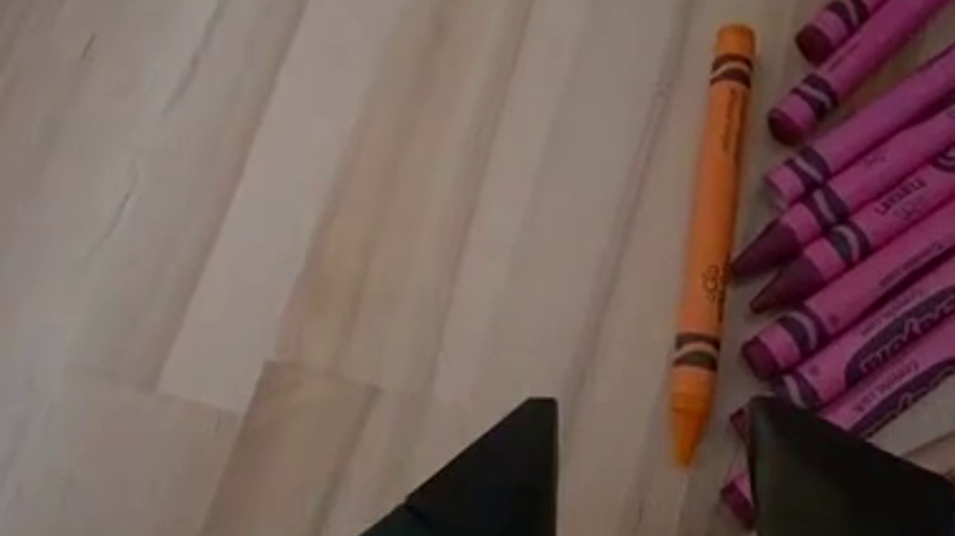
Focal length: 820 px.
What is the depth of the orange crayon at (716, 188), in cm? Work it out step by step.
Physical size ~ 9.3 cm
Edges: (681, 466), (737, 22)
Size in pixels = sqrt((737 - 681)**2 + (466 - 22)**2) = 448 px
Depth = focal length * physical size / size in pixels = 820 * 9.3 / 448 = 17.0 cm
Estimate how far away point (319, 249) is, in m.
0.177
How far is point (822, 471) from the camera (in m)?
0.082
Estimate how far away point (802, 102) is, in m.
0.166
